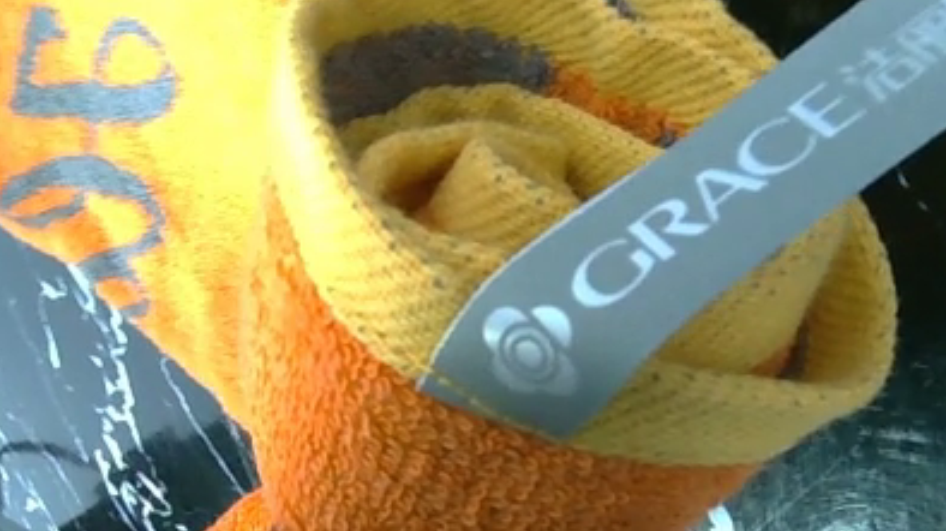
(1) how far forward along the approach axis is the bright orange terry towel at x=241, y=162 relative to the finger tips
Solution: That'd be 5.8 centimetres.
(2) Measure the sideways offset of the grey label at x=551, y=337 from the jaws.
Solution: It comes to 1.2 centimetres right.
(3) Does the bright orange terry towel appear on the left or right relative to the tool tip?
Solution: For the bright orange terry towel, it's left.
